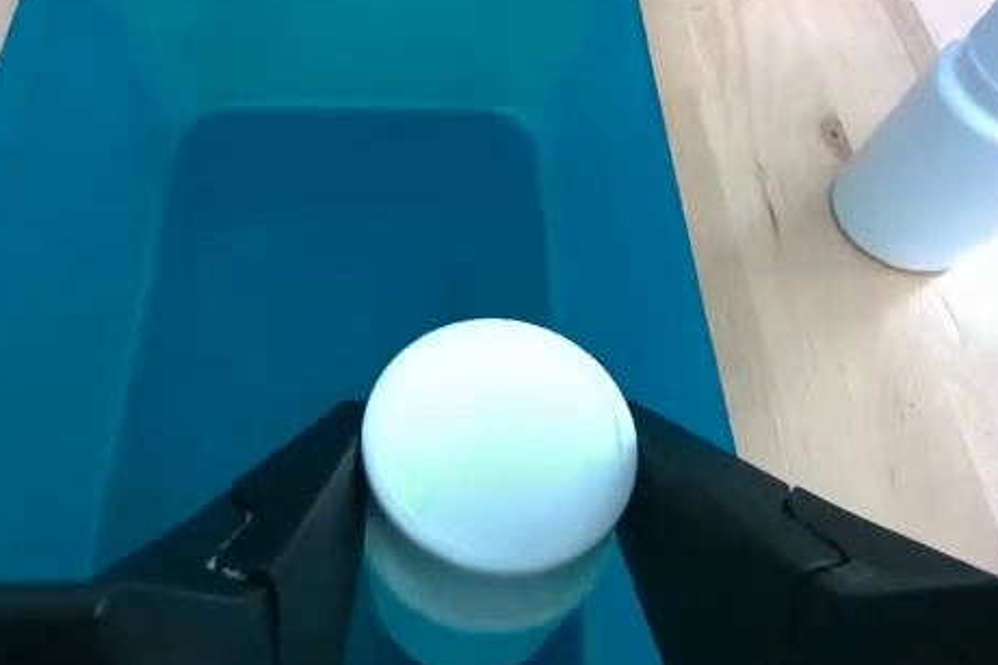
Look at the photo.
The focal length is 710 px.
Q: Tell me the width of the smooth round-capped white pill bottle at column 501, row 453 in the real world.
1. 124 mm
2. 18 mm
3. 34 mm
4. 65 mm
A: 3
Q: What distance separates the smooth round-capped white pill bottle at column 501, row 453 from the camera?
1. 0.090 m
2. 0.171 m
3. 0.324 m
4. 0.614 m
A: 1
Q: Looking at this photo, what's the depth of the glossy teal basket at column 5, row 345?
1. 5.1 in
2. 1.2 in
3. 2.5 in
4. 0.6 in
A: 1
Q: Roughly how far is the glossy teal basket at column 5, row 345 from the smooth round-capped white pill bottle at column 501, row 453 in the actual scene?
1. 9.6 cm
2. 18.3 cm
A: 1
